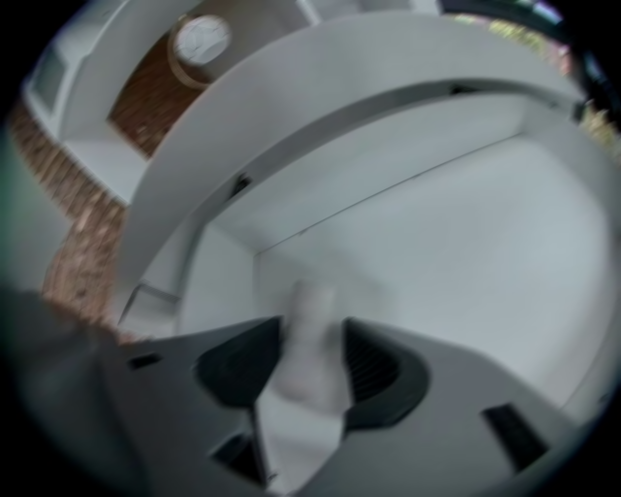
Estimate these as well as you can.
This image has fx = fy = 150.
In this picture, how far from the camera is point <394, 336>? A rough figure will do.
6 cm
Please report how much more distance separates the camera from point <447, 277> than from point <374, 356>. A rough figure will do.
3 cm
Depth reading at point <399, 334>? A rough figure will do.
6 cm
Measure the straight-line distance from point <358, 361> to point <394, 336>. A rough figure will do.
3 cm
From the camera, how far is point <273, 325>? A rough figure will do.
9 cm
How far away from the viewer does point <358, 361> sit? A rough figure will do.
7 cm
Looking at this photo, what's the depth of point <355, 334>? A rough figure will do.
8 cm
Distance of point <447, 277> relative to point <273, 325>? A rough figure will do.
13 cm
